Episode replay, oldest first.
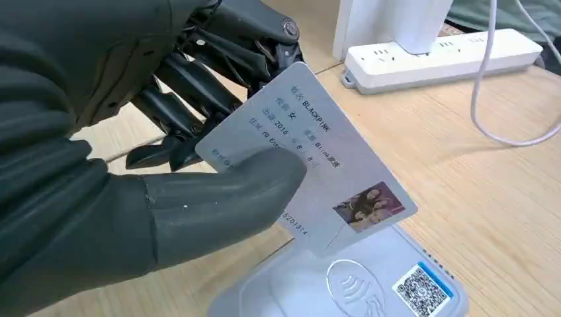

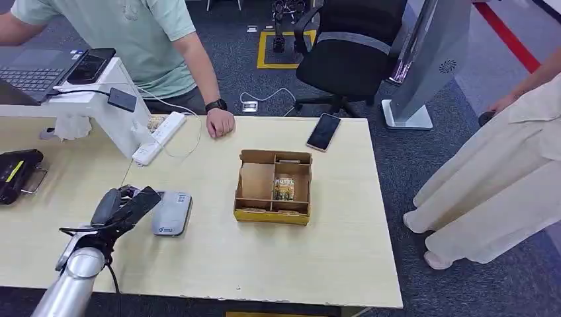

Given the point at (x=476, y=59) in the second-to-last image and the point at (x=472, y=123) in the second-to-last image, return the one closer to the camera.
the point at (x=472, y=123) in the second-to-last image

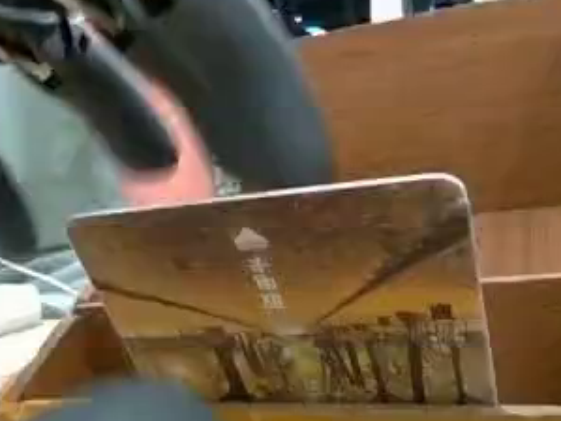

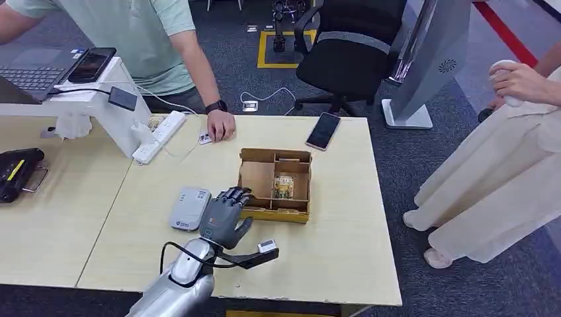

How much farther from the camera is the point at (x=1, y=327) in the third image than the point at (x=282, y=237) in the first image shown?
437 mm

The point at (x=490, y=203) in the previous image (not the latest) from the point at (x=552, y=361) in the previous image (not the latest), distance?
148 mm

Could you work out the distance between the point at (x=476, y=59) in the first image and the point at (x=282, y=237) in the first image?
347 mm

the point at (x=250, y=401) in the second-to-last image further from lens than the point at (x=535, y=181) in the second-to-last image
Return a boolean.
false

